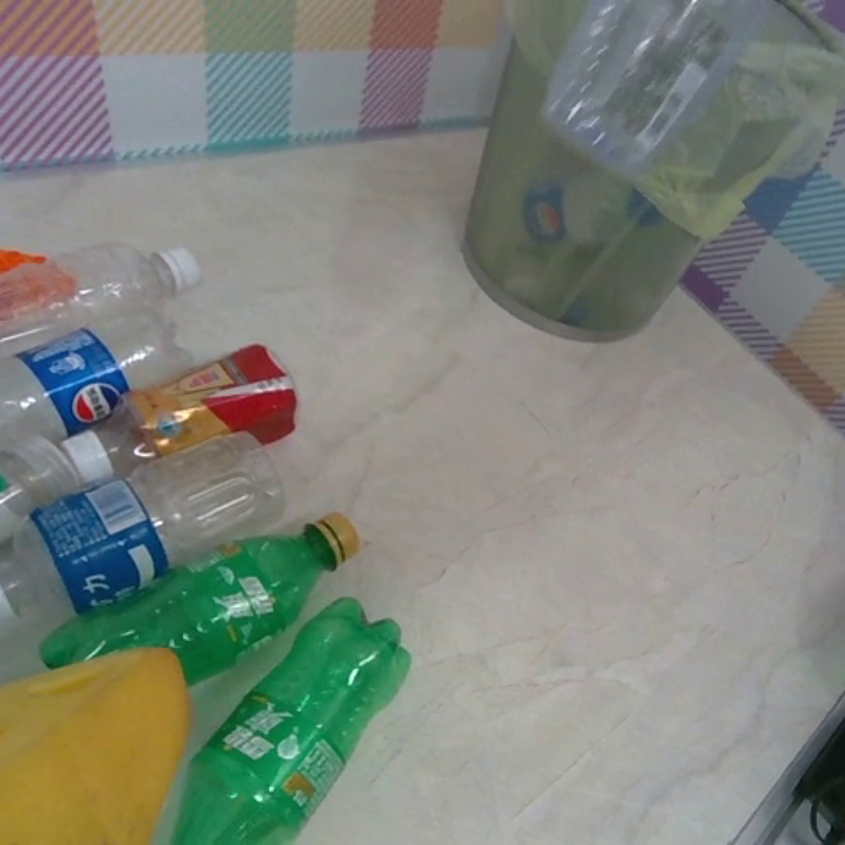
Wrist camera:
To drag the green plastic bottle at (275, 757) toward the middle of the image, which side of it do you hold, right or left?
Answer: right
Poking the green plastic bottle at (275, 757) so it moves away from the image's vertical centre line: right or left side?
Answer: right
